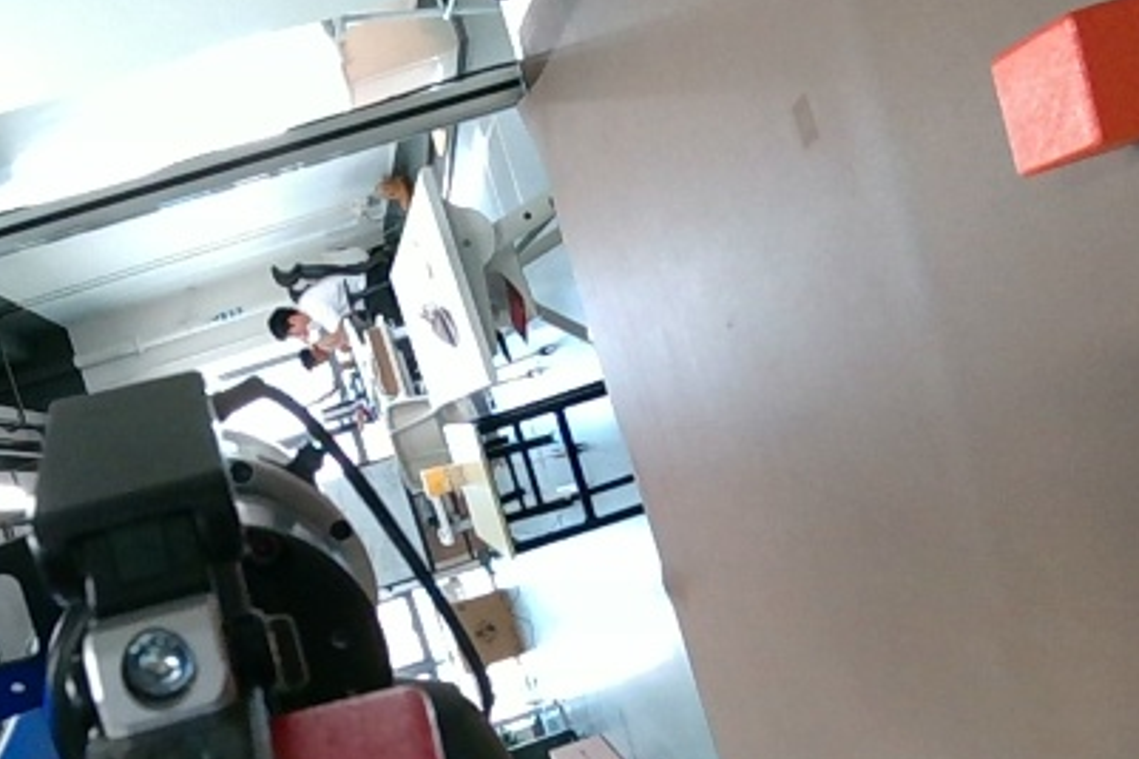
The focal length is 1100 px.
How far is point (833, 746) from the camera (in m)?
0.991
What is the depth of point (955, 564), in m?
0.685
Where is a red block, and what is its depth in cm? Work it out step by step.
Location: (1112, 72)
Opposite edges: (1083, 8), (1125, 144)
Apparent span = √((1125 − 1083)² + (144 − 8)²) = 142 px
Physical span ≈ 5.1 cm
Distance from the camera = focal length × physical span / apparent span = 1100 × 5.1 / 142 = 39.5 cm
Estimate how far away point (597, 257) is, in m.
1.264
